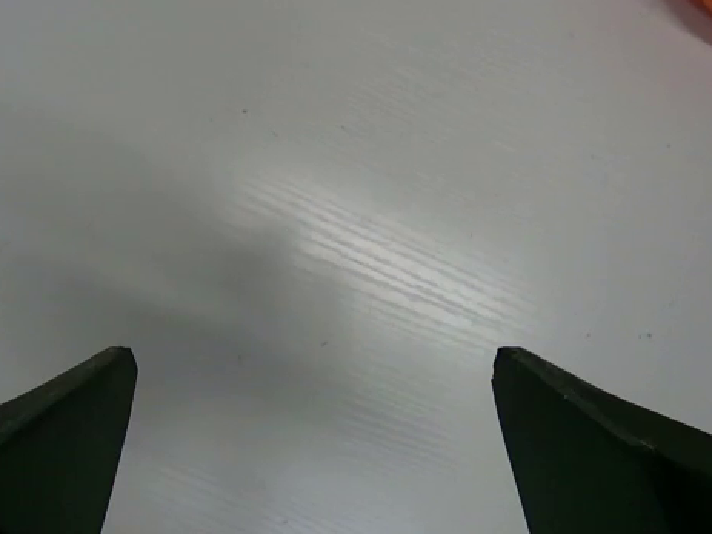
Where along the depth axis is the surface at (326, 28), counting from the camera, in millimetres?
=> 288 millimetres
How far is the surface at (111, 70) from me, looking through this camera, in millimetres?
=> 274 millimetres
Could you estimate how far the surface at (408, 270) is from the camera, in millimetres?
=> 297 millimetres
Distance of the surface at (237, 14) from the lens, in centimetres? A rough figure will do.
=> 28 centimetres
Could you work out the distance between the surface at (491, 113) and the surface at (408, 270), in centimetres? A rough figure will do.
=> 9 centimetres
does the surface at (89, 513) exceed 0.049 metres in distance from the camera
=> yep
